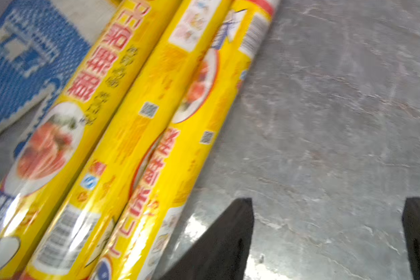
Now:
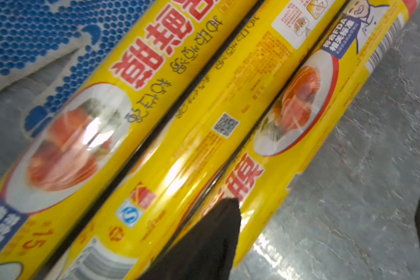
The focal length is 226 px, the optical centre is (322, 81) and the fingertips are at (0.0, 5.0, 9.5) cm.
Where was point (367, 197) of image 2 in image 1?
[281, 147]
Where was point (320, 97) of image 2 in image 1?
[210, 76]
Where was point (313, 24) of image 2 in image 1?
[199, 33]
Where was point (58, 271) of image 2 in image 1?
[47, 234]
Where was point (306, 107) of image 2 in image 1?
[201, 84]
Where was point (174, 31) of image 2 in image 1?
[104, 60]
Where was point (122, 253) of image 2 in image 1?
[87, 209]
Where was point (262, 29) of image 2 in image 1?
[163, 44]
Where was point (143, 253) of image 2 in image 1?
[103, 208]
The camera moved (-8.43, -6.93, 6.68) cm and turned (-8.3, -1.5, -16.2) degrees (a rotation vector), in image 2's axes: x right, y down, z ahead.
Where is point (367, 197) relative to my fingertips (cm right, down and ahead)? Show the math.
Match in image 1: (281, 147)
Lens distortion: small
Without the rotation = (281, 147) rotated by (8.3, 1.5, 16.2) degrees = (276, 100)
Shift in y = 100 − 197 = -97 px
Pixels from centre = 100 − 81 = 19 px
Depth = (focal length × move down − pixels from centre × move ahead) / shift = (226 × (-6.93) − 19 × 6.68) / (-97) = (-1566.18 − 126.92) / (-97) = -1693.1 / (-97) = 17.5 cm
Right of the camera ≈ 3.5 cm
Down from the camera ≈ 8.4 cm
From the fingertips = (right, down, depth) − fingertips = (3.5, 8.4, 17.5) − (0.0, 5.0, 9.5) = (3.5, 3.4, 8.0) cm
Would closing now pinch that exact spot? no
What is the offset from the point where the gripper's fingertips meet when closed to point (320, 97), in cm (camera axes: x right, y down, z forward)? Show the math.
Match in image 1: (210, 76)
Lens distortion: small
Without the rotation = (210, 76) rotated by (8.3, 1.5, 16.2) degrees = (225, 13)
Shift in x = 225 − 320 = -95 px
Pixels from centre = 225 − 322 = -97 px
Depth = (focal length × move right − pixels from centre × move ahead) / shift = (226 × (-8.43) − (-97) × 6.68) / (-95) = (-1905.18 − (-647.96)) / (-95) = -1257.22 / (-95) = 13.2 cm
Right of the camera = (x − centre x) × depth / focal length = (320 − 322) × 13.2 / 226 = -0.1 cm
Down from the camera = (y − centre y) × depth / focal length = (97 − 81) × 13.2 / 226 = 0.9 cm
From the fingertips = (right, down, depth) − fingertips = (-0.1, 0.9, 13.2) − (0.0, 5.0, 9.5) = (-0.1, -4.1, 3.7) cm
Would closing now pinch that exact spot? no
